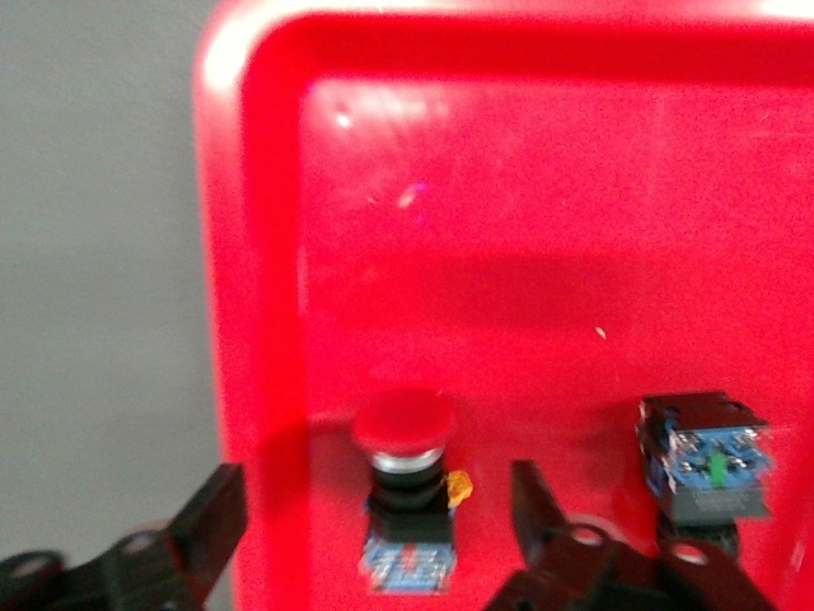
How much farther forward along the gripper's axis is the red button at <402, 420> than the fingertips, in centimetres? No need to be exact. Roughly 3 cm.
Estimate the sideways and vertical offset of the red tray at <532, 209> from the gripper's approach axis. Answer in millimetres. Shift 54 mm to the right and 97 mm up.
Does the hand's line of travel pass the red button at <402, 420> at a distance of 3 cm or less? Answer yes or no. Yes
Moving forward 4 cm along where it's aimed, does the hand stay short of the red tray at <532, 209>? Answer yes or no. No
